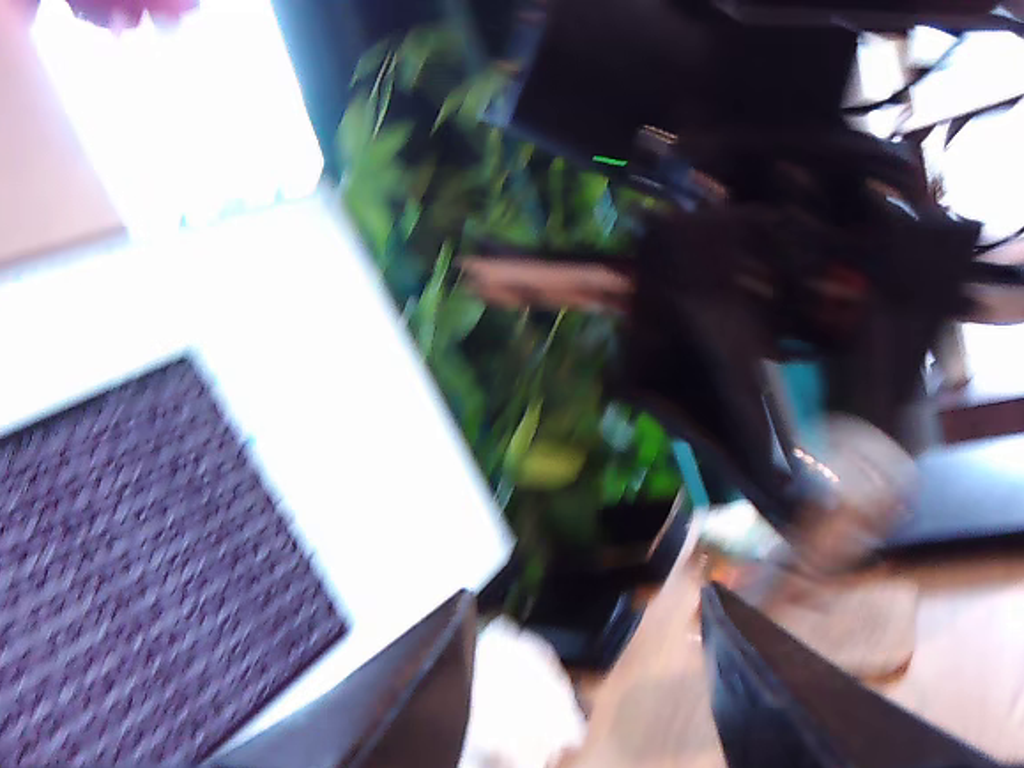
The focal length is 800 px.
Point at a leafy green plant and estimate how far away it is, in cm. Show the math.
Location: (437, 186)
Opposite edges: (407, 34), (639, 497)
Apparent size = √((639 − 407)² + (497 − 34)²) = 518 px
Real size ≈ 50.3 cm
Distance = focal length × real size / apparent size = 800 × 50.3 / 518 = 77.7 cm
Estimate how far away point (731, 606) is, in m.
0.120
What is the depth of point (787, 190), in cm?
20.7
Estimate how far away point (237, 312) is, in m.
0.494
